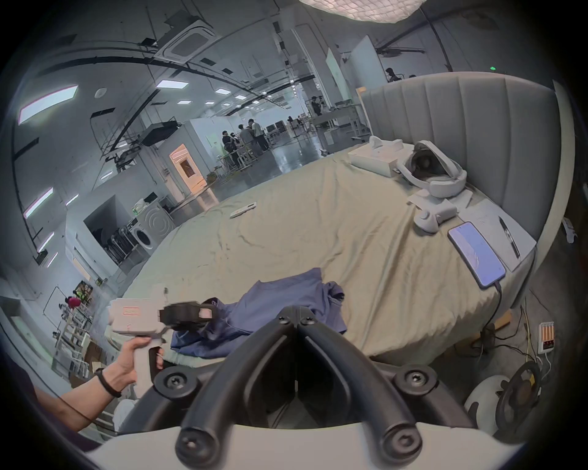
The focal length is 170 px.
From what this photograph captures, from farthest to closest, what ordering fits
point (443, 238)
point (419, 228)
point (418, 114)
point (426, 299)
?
point (418, 114), point (419, 228), point (443, 238), point (426, 299)

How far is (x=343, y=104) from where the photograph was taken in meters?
2.773

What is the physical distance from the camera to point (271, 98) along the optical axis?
207.24 inches

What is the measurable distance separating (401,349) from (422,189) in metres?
0.460

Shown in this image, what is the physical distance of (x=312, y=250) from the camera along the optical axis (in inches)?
17.83

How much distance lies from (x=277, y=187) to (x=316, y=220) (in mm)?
500

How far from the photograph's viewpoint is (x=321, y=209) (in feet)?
1.937

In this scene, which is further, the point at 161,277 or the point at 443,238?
the point at 161,277

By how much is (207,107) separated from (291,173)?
24.026 feet

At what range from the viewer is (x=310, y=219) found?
1.874ft

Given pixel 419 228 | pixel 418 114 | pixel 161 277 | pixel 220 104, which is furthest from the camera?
pixel 220 104

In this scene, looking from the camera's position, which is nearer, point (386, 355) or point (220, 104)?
point (386, 355)

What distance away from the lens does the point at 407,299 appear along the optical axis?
0.251 meters

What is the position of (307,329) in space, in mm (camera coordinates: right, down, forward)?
(7, 48, 80)

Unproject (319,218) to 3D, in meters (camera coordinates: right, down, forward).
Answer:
(0.083, -0.056, 0.553)

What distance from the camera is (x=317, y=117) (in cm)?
269.7

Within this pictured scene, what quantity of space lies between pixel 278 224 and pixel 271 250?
13.6cm

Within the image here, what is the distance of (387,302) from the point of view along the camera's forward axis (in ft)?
0.869

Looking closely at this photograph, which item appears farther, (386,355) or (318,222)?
(318,222)

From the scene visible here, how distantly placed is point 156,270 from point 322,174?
44.12 inches

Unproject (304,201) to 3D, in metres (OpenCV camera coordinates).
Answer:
(0.042, -0.136, 0.688)

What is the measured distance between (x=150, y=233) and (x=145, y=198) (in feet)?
17.235

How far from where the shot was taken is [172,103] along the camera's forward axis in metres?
4.544
